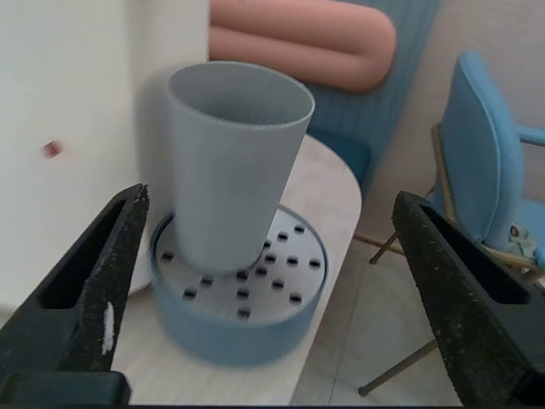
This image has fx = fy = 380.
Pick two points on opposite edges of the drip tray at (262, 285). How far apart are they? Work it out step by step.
True size: about 11.3 cm
Edges: (156, 295), (324, 280)
Size in pixels = sqrt((324 - 156)^2 + (295 - 280)^2) = 169 px
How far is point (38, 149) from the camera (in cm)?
19.0
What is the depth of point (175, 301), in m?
0.237
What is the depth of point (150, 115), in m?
0.215
